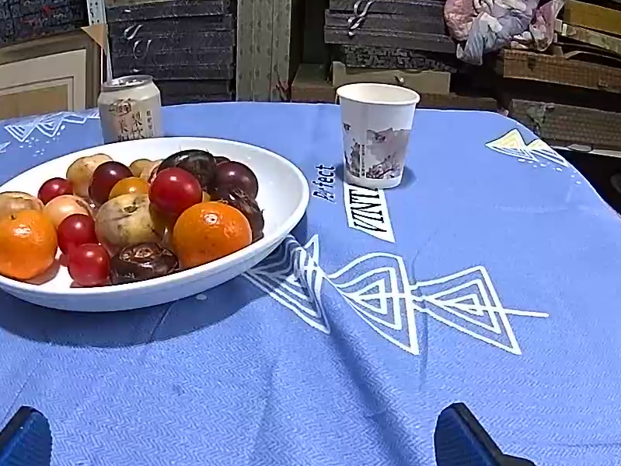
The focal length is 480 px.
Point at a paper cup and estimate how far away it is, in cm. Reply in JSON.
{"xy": [378, 114], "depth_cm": 37.5}
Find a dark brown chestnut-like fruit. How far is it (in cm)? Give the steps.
Pixel: (140, 261)
Opposite edges: (109, 267), (176, 255)
Size in the image = √((176 - 109)² + (267 - 255)²) = 68 px
Real size ≈ 4.0 cm
Distance from the camera = focal length × real size / size in the image = 480 × 4.0 / 68 = 28.2 cm
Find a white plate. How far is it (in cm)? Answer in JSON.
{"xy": [282, 184], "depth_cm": 36.9}
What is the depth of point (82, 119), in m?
0.607
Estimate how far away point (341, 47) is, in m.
1.245
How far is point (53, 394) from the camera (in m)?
0.228
